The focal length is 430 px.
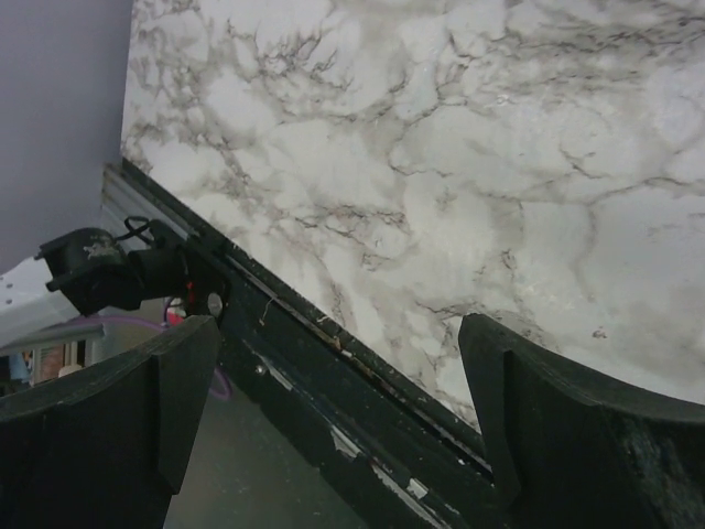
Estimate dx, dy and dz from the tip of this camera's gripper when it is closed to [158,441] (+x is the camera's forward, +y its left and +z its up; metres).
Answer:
(-0.045, 0.042, -0.023)

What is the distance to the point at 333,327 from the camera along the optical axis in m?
0.402

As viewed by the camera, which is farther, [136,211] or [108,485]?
[136,211]

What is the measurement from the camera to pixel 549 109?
256mm

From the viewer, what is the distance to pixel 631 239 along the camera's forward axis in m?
0.235

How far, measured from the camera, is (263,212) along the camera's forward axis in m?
0.447

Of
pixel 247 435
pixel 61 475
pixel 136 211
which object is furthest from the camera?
pixel 136 211

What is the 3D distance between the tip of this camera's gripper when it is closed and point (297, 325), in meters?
0.292

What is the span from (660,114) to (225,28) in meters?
0.419

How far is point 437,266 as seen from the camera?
31.8 centimetres

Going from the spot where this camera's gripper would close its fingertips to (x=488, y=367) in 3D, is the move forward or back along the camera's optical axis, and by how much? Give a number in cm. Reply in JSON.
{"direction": "back", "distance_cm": 3.0}

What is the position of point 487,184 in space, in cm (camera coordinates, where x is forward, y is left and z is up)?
(28.6, -8.8, 5.4)

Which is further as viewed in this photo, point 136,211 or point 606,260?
point 136,211

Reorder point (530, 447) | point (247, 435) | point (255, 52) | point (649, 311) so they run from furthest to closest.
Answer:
point (247, 435), point (255, 52), point (649, 311), point (530, 447)

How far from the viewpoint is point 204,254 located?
0.529 metres

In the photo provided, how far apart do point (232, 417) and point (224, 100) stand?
1.208ft

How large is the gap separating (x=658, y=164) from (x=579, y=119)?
4.8 cm

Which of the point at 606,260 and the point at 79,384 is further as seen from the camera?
the point at 606,260

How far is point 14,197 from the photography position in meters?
0.642

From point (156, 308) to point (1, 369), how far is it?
2260 mm

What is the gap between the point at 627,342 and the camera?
0.242 metres

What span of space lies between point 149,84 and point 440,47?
1.494ft

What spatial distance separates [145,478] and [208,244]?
0.458 m

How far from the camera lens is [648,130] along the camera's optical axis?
0.225m

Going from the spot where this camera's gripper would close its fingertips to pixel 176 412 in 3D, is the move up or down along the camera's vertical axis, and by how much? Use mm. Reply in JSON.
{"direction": "down", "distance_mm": 19}

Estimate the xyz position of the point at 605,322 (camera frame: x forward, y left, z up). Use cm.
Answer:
(24.8, -14.5, -3.2)

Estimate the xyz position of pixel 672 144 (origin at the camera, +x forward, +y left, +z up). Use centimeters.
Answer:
(21.9, -16.3, 6.3)
